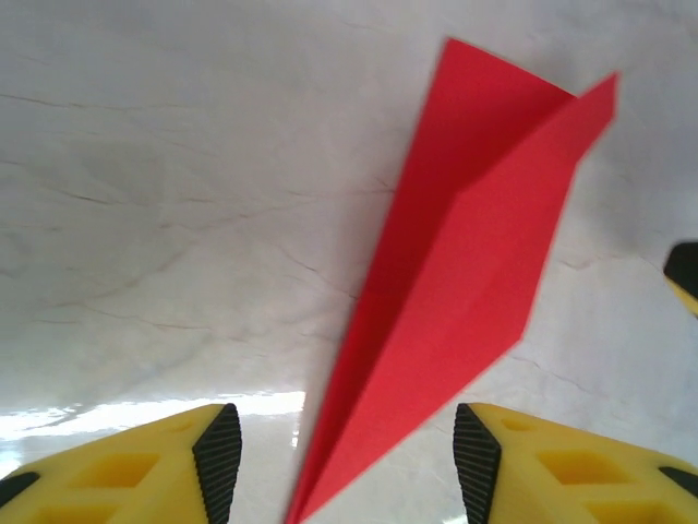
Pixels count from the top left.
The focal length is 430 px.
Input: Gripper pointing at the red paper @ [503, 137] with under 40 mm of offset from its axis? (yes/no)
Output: No
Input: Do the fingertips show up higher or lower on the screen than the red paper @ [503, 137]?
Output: Lower
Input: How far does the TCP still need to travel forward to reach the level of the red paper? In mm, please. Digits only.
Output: 111
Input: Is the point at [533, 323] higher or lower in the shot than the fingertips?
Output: Higher
